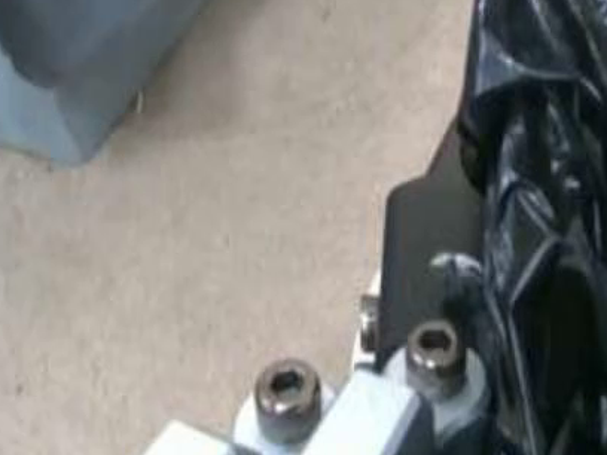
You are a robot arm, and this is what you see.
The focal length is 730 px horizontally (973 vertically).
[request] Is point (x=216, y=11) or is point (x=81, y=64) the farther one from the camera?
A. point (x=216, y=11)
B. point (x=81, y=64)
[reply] A
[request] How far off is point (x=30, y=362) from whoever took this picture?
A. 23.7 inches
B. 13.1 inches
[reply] A
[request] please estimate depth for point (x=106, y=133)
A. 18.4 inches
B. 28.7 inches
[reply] B
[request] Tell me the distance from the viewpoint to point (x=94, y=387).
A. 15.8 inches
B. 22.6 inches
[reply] B
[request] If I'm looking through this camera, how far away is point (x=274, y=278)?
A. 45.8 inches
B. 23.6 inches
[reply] B
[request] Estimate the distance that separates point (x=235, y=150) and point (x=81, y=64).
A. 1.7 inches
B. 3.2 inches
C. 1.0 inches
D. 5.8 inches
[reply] D
